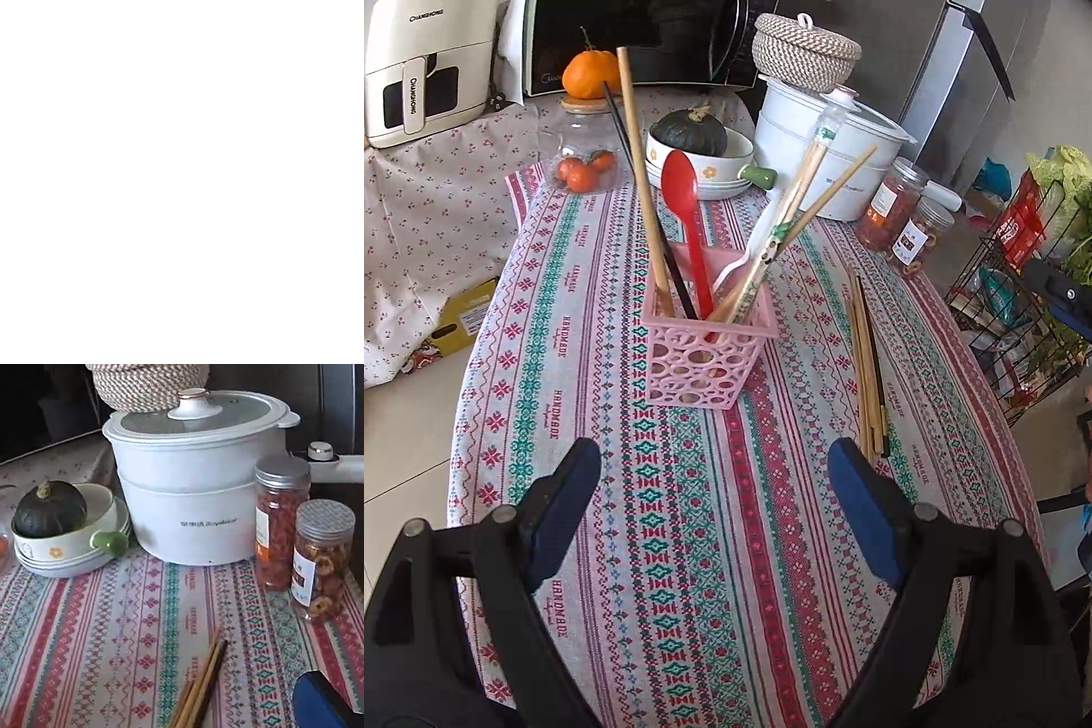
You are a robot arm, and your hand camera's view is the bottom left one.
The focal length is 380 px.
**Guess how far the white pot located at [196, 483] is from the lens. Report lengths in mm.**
396 millimetres.

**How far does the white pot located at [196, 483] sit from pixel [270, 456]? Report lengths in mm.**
85 millimetres.

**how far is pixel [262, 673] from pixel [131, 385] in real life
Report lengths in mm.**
366 millimetres.

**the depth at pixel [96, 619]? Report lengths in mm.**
424 millimetres.

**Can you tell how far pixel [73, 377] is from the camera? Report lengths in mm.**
589 millimetres.

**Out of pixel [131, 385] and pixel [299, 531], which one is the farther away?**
Pixel [131, 385].

